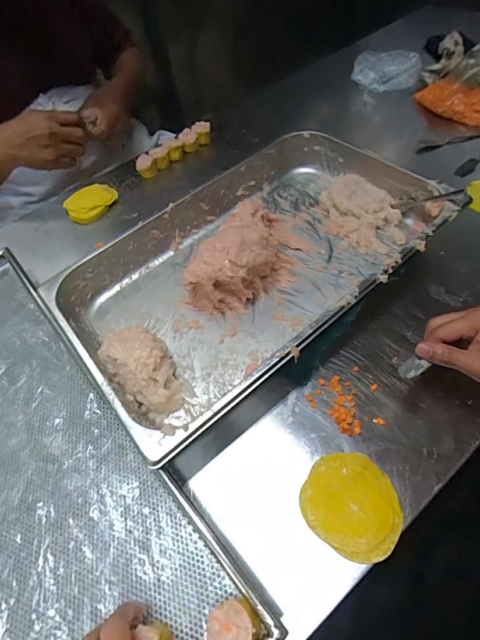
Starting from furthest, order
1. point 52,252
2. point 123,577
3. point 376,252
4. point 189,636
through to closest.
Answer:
point 52,252 > point 376,252 > point 123,577 > point 189,636

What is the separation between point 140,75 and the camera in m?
1.241

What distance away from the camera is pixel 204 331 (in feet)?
1.722

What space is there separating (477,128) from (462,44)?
0.365m

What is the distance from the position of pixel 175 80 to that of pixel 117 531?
1.310m

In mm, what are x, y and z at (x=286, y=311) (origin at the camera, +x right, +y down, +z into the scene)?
(65, -12, 520)

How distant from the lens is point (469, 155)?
2.406ft

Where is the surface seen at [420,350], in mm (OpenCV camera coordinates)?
(186, 31, 388)

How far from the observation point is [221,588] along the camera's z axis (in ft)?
1.091

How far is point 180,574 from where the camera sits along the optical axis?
34.5 cm

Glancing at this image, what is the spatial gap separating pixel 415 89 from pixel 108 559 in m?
1.060

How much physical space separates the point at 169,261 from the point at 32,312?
0.212m

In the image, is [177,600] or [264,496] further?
[264,496]

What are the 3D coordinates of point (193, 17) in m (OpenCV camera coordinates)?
(-0.115, -0.754, 0.935)

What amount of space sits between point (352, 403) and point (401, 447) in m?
0.068

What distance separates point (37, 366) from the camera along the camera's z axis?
0.485 metres

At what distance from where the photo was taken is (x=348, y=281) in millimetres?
534

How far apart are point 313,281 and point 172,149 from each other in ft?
1.429

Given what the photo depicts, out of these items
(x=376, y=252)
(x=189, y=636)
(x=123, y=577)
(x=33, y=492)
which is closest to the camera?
(x=189, y=636)

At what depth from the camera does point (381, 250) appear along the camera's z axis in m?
0.557

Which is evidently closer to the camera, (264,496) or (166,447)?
(166,447)

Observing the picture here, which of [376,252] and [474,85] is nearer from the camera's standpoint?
[376,252]

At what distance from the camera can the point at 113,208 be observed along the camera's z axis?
711 millimetres
